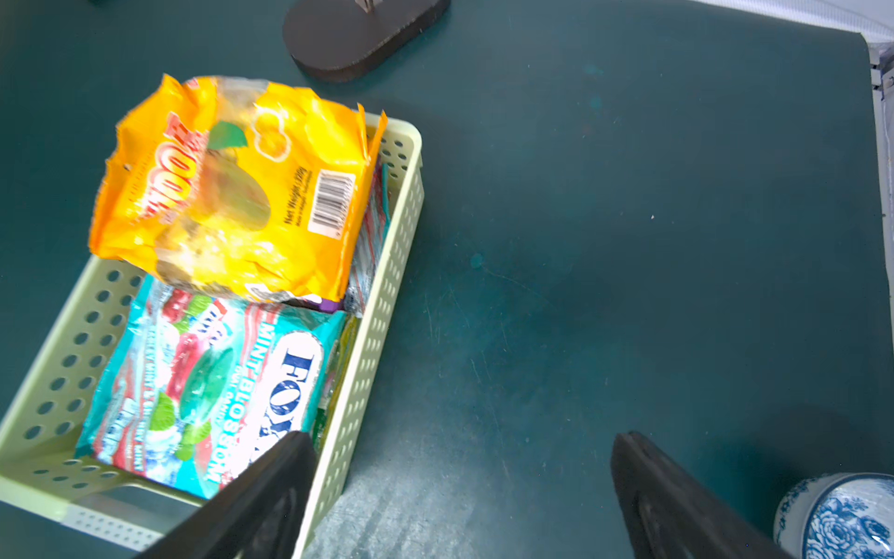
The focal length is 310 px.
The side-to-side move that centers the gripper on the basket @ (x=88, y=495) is 23.0 cm left.
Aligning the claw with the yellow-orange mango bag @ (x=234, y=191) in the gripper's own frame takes 14.5 cm left and 4.2 cm up.
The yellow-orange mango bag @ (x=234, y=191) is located 20.4 cm from the end effector's fingertips.
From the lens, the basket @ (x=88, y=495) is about 19.5 cm away.
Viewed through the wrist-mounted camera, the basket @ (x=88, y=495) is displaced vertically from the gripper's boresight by 11.4 cm down.
